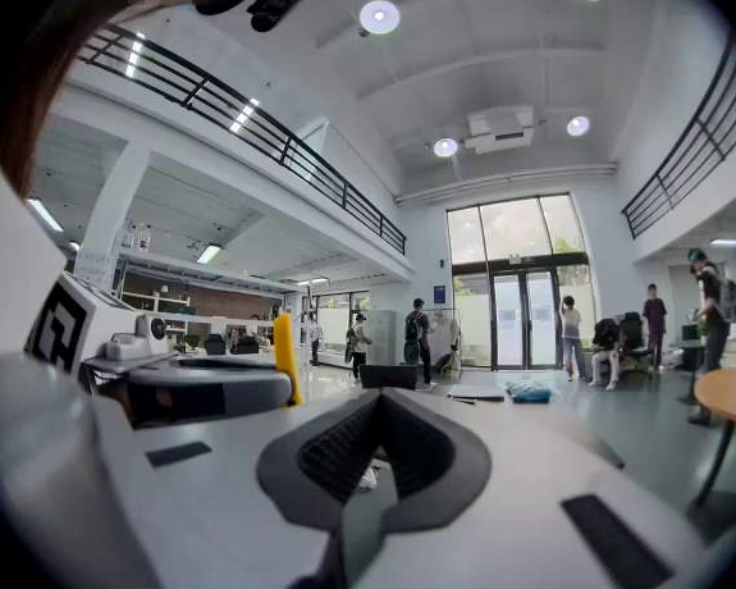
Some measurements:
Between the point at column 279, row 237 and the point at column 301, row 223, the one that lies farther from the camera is the point at column 279, row 237.
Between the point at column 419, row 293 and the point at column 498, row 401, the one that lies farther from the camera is the point at column 419, row 293.
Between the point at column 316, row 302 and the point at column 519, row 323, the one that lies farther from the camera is the point at column 316, row 302.
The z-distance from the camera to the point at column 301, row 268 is 443 cm.
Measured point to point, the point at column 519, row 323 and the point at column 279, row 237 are 525 cm apart.
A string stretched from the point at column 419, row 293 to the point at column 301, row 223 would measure 333 cm.
